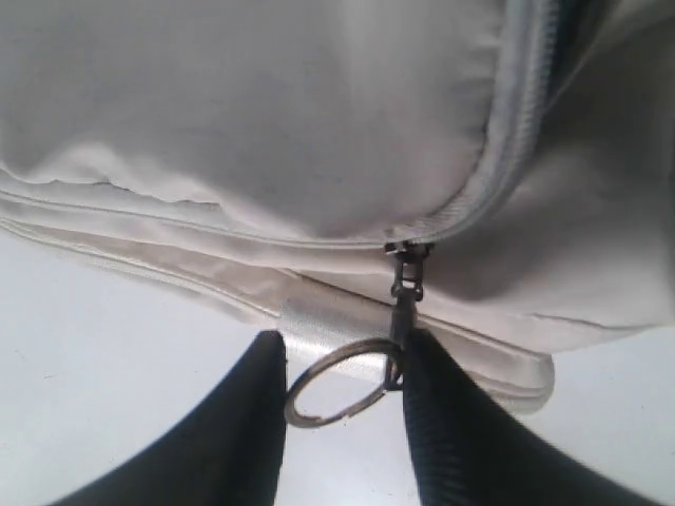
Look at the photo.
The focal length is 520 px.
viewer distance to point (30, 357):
529mm
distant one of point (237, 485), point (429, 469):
Point (429, 469)
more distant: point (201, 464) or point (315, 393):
Point (315, 393)
